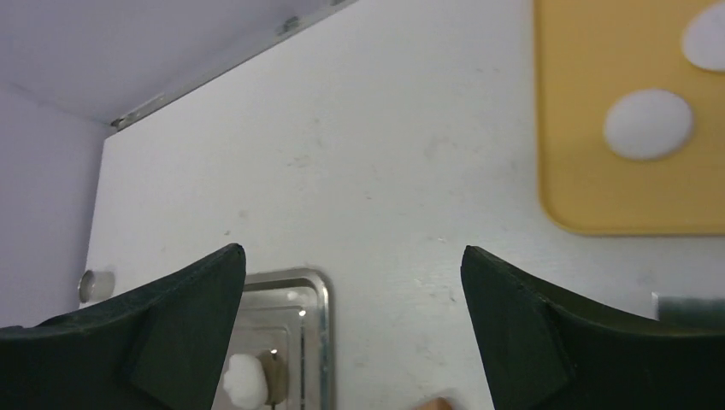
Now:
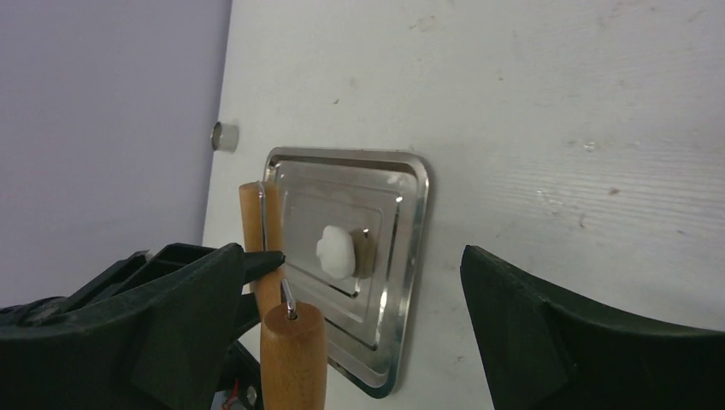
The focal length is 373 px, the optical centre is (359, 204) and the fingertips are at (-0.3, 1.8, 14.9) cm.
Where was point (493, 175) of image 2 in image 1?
[380, 274]
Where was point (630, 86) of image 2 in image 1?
[457, 194]
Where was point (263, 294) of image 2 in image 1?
out of view
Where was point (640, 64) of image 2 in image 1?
[458, 179]
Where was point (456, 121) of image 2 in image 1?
[341, 235]
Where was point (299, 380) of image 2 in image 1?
out of view
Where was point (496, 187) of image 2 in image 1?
[384, 283]
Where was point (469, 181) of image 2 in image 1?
[362, 283]
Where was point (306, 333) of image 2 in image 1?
out of view
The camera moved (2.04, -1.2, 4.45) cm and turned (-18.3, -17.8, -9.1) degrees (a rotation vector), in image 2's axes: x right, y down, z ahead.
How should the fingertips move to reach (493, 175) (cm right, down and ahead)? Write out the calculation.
In image 1: (380, 274)
Lens distortion: small
Corrected for the turn = (380, 274) rotated by (18.3, 17.8, 9.1) degrees = (499, 166)
Parallax in y = 166 - 175 = -9 px, too small to triangulate
Depth ~ 31.7 cm
Right of the camera = (x - centre x) * depth / focal length = (493 - 359) * 31.7 / 373 = 11.4 cm
Down from the camera = (y - centre y) * depth / focal length = (175 - 204) * 31.7 / 373 = -2.5 cm
From the fingertips = (right, down, depth) - fingertips = (11.4, -2.5, 31.7) - (-0.3, 1.8, 14.9) = (11.7, -4.3, 16.8) cm
Between the fingers? no
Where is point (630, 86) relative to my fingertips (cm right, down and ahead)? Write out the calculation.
In image 1: (457, 194)
Lens distortion: small, but the shift is too small to rely on once the turn is undone
Depth ~ 24.6 cm
Right of the camera ~ 18.2 cm
Down from the camera ~ -7.9 cm
From the fingertips = (right, down, depth) - fingertips = (18.2, -7.9, 24.6) - (-0.3, 1.8, 14.9) = (18.5, -9.7, 9.7) cm
Between the fingers? no
